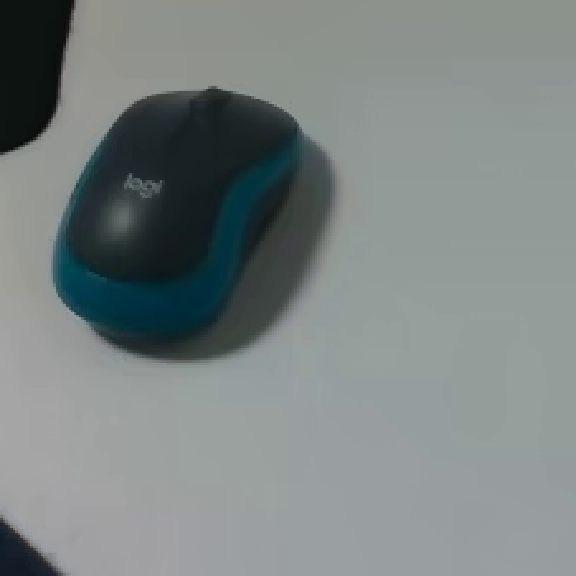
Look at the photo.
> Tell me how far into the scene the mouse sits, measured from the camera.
~0.431 m
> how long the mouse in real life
~0.083 m
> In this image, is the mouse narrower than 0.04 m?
no
